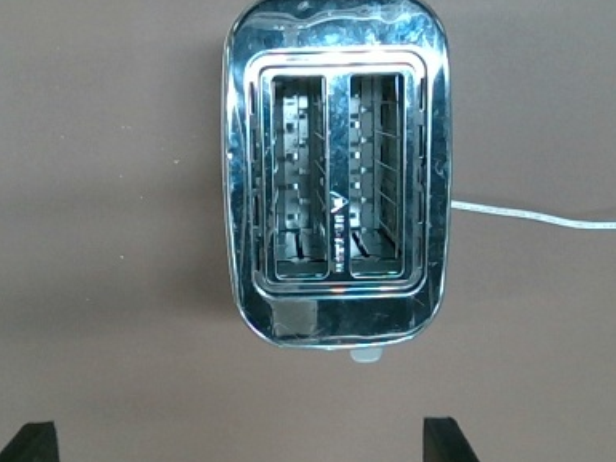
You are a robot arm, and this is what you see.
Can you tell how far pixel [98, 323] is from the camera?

61.9 centimeters.

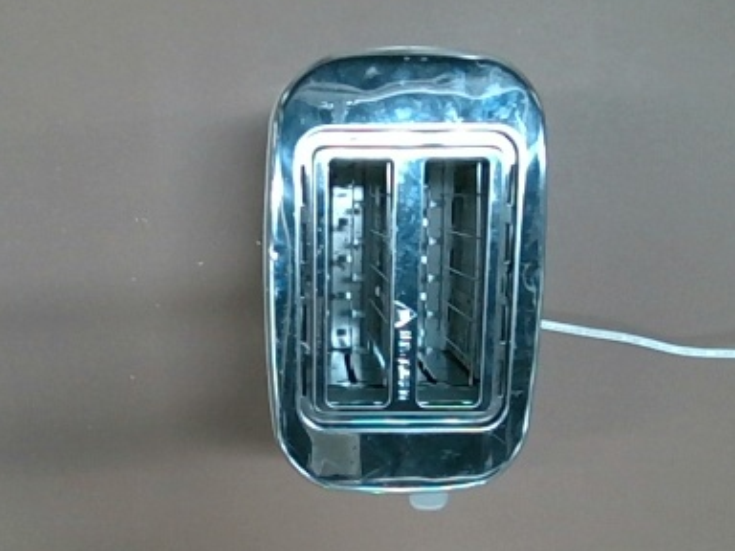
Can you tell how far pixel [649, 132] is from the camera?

60.2 centimeters.

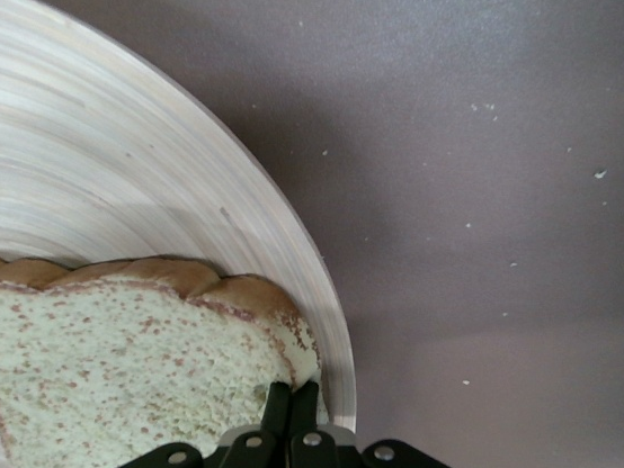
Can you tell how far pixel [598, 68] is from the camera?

15.6 centimeters.

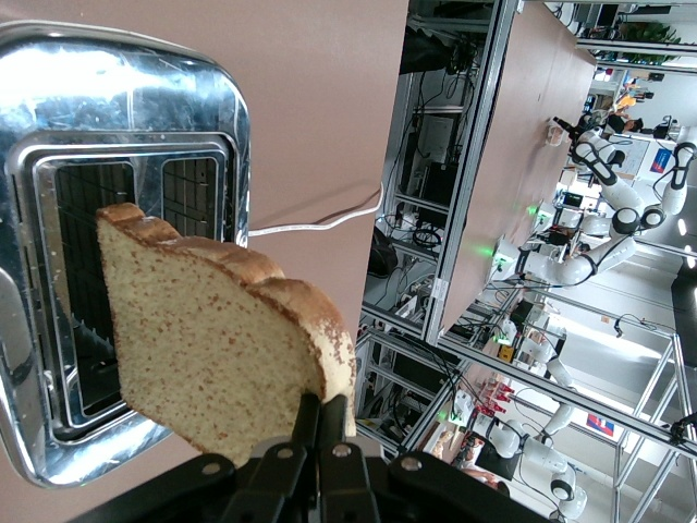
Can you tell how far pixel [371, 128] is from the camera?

71.9 centimeters.

